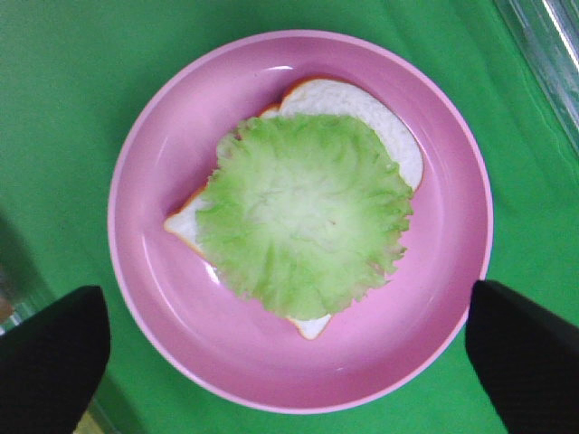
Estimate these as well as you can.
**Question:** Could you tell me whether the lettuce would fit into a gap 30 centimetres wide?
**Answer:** yes

